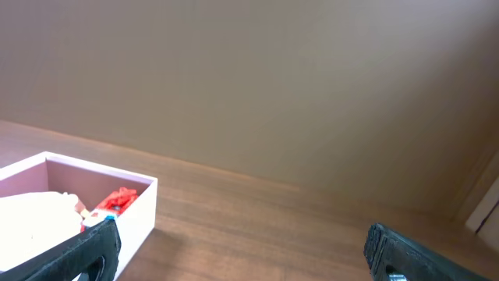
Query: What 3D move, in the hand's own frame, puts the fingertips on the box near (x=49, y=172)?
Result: Shift 31.9 cm to the left, 14.3 cm down and 26.9 cm forward.
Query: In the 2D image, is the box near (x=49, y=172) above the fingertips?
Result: Yes.
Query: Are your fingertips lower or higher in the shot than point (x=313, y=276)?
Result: The fingertips are higher in the shot.
